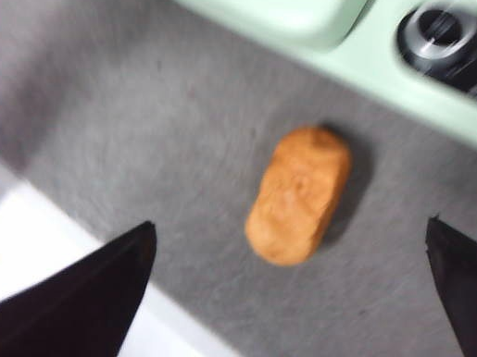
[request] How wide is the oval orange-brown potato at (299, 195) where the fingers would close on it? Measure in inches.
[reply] 2.0
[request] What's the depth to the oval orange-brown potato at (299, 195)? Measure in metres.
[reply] 0.256
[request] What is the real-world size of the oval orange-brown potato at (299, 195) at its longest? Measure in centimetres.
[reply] 9.4
